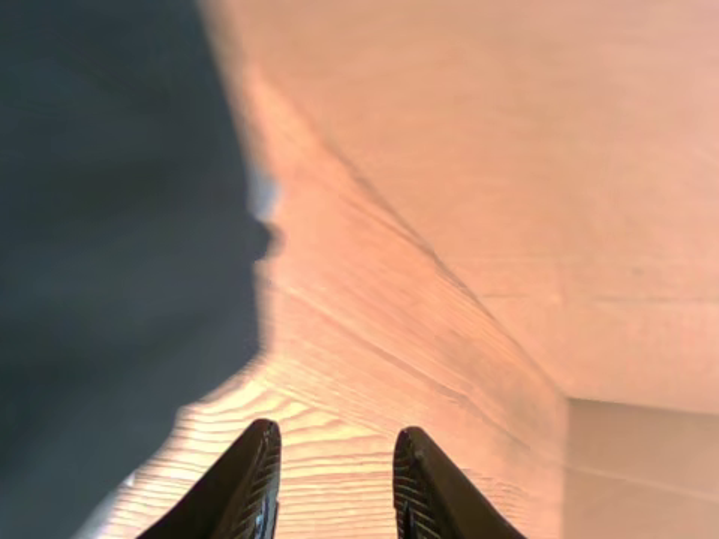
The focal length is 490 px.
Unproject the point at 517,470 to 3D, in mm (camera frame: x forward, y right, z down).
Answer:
(921, 296, 379)

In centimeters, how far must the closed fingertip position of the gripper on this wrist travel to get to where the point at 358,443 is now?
45.7

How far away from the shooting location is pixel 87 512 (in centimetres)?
29.0

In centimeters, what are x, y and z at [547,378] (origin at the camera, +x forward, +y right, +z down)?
(110.6, 42.1, 24.4)

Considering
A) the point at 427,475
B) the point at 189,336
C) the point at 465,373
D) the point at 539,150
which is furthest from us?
the point at 465,373

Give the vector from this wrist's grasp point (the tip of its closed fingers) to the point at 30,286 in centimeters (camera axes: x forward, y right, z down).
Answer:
(17.9, -18.7, -2.4)

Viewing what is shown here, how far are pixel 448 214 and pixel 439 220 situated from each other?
2.0 cm

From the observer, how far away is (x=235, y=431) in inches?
15.40

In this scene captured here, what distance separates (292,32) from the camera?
371 mm

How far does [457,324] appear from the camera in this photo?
2.424 ft

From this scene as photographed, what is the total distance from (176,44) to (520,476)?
3.022ft

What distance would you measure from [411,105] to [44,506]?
38.4 cm

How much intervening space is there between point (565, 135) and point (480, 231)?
0.202m

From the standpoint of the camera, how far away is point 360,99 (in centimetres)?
42.3

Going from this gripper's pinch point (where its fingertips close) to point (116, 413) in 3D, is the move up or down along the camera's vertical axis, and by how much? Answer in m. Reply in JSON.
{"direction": "down", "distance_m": 0.060}

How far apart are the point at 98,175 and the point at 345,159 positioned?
267 millimetres

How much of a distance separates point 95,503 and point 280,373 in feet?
0.584

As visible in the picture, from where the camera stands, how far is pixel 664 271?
1.872ft

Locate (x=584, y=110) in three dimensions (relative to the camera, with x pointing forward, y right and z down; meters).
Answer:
(0.372, 0.170, -0.120)

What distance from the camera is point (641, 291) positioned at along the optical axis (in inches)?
24.97

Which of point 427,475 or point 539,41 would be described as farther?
point 539,41

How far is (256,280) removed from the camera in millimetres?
419

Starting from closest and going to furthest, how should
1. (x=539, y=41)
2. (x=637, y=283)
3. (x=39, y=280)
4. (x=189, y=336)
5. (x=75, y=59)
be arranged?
(x=39, y=280), (x=75, y=59), (x=539, y=41), (x=189, y=336), (x=637, y=283)

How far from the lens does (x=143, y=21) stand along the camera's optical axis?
0.341 meters

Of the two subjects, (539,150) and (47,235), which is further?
(539,150)

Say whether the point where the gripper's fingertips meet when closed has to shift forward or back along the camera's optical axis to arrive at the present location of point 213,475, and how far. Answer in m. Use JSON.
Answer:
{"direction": "back", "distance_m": 0.028}

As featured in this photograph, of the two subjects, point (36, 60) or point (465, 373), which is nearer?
point (36, 60)
